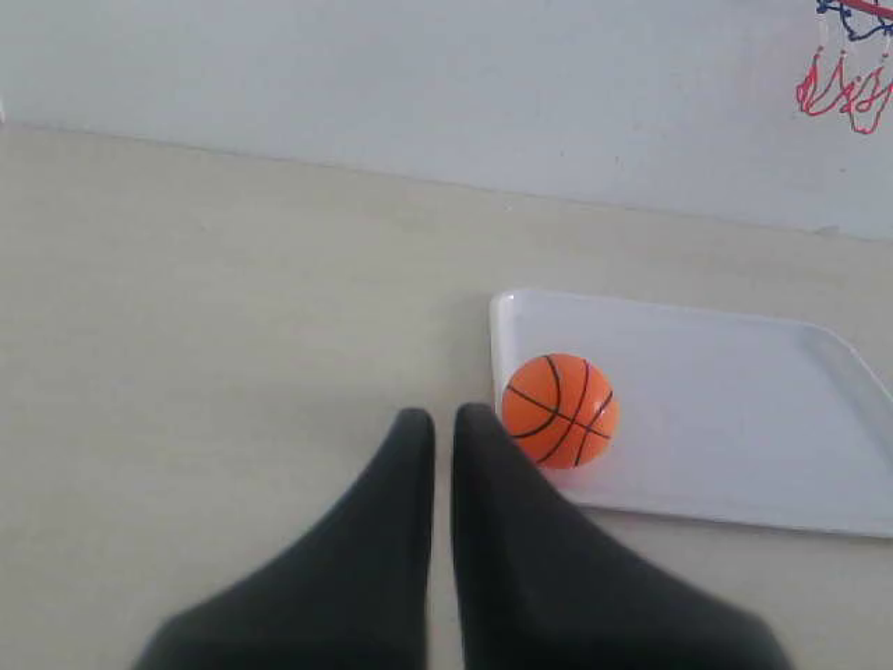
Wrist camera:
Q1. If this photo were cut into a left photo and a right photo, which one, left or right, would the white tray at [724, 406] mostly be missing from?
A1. left

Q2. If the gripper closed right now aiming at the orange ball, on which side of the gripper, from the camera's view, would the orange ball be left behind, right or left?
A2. right

